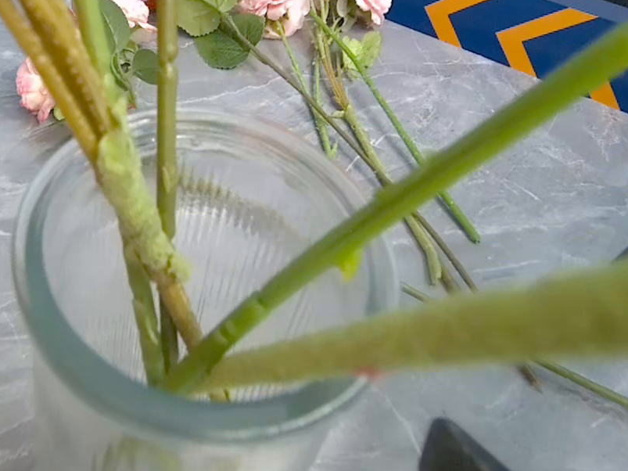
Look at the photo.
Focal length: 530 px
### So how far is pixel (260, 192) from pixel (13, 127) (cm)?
33.8 cm

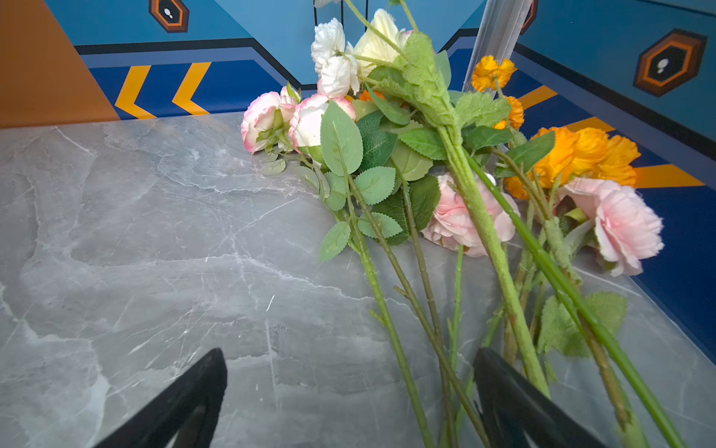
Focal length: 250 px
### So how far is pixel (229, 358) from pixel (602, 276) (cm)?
28.3 cm

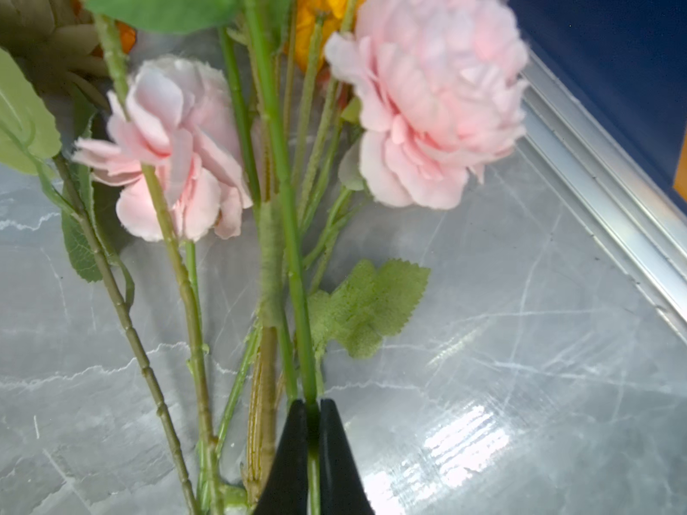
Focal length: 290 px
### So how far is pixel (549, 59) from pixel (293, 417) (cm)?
22.0 cm

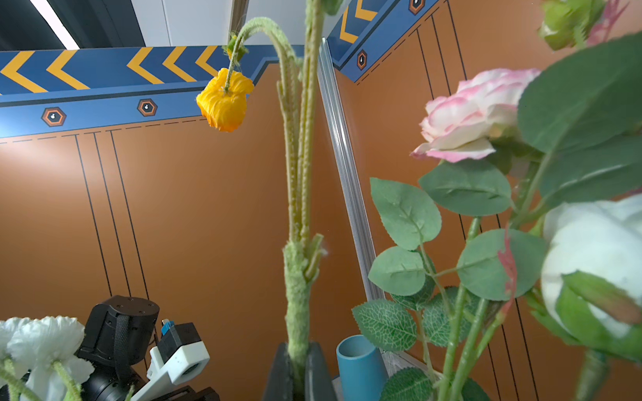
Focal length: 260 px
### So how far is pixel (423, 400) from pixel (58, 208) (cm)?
78.2 cm

